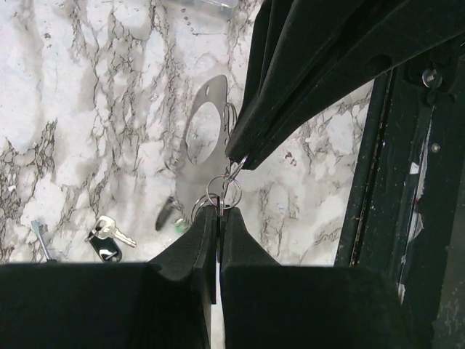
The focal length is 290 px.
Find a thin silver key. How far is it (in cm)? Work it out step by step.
Location: (105, 229)
Endpoints: (96, 224), (136, 244)
Apparent size = √((136 - 96)² + (244 - 224)²) = 45 px
Physical size ≈ 5.2 cm
Depth = focal length × physical size / apparent size = 290 × 5.2 / 45 = 33.5 cm
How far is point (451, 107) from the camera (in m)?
0.399
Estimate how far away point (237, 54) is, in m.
0.368
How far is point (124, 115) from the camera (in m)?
0.344
